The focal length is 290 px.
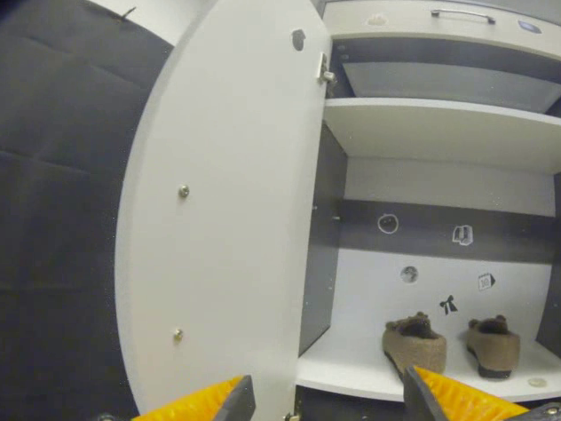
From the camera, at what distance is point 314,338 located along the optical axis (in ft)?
1.573

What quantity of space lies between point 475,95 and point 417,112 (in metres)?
0.142

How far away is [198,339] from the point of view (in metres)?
0.182

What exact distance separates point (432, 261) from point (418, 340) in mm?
252

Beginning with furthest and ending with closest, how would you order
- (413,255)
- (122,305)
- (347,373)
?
(413,255) → (347,373) → (122,305)

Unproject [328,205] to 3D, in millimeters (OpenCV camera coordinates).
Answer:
(88, -11, 513)

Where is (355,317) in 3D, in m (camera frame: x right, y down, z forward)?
(0.159, 0.263, 0.557)

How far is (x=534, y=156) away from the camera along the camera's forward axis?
1.240ft

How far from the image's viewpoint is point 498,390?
232 millimetres

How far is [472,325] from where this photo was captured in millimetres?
409

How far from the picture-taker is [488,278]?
458 mm

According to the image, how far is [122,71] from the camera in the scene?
2.651ft

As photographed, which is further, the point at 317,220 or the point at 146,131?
the point at 317,220

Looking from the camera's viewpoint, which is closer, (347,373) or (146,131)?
(146,131)

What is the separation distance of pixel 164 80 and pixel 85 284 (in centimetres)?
87.5

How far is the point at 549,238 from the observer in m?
0.405

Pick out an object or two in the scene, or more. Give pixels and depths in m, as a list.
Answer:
- low shelf (335, 373): 0.359 m

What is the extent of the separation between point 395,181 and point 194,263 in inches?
20.14
